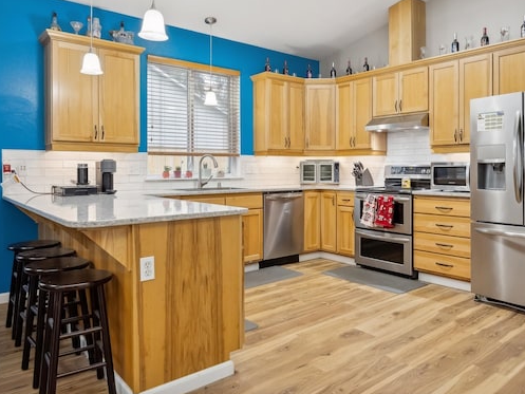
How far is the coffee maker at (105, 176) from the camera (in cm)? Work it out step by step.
Endpoints: (106, 159), (106, 193)
Actual size: about 32.5 cm
Size in pixels = 193 - 159 = 34 px
Focal length: about 410 px
Distance = focal length * actual size / size in pixels = 410 * 32.5 / 34 = 391.9 cm
